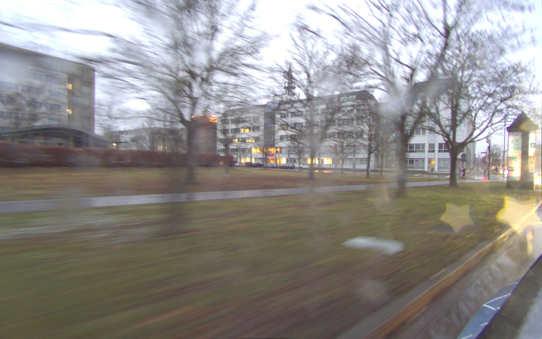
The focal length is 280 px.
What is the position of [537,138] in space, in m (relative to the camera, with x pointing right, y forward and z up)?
(18.44, 19.10, 1.81)

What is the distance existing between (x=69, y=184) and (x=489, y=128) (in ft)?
79.5

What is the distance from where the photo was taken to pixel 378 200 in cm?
1021

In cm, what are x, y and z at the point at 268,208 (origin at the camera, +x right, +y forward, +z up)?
(3, 826, -119)

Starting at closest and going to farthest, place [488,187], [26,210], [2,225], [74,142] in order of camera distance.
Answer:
1. [2,225]
2. [26,210]
3. [488,187]
4. [74,142]

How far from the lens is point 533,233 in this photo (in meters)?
19.0

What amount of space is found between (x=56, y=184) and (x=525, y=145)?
28778 mm

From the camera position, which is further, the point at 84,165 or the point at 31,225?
the point at 84,165

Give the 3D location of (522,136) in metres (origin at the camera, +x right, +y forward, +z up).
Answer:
(17.66, 19.42, 1.99)

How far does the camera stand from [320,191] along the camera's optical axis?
13580mm

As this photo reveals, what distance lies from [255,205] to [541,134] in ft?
71.7

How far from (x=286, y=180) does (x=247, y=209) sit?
12.9m

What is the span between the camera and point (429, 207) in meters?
8.70

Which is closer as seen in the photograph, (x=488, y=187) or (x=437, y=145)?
(x=488, y=187)

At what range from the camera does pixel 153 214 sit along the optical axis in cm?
695

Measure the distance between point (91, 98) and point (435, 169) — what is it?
71171mm

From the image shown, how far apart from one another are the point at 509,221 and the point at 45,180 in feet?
69.2

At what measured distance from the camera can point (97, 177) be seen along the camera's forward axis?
1933cm

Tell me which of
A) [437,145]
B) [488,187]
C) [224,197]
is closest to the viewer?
[224,197]

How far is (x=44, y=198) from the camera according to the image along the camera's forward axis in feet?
30.7

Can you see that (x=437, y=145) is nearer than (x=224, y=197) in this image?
No

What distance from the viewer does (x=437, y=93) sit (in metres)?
12.7

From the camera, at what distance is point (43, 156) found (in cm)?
2407
